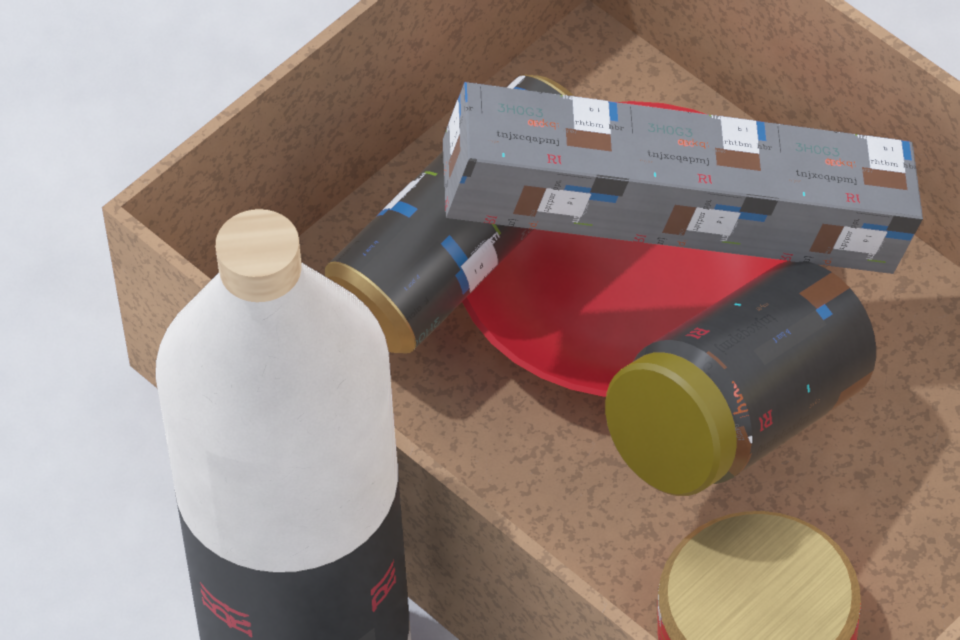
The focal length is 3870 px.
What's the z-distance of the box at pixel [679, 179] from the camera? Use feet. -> ~5.3 ft.
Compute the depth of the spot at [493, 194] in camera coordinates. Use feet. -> ~5.3 ft.
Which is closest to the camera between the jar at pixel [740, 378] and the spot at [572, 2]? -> The jar at pixel [740, 378].
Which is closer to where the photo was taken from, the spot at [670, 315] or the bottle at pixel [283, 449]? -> The bottle at pixel [283, 449].
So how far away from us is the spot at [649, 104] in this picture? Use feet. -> ~5.8 ft.
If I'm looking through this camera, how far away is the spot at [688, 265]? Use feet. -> ~5.8 ft.
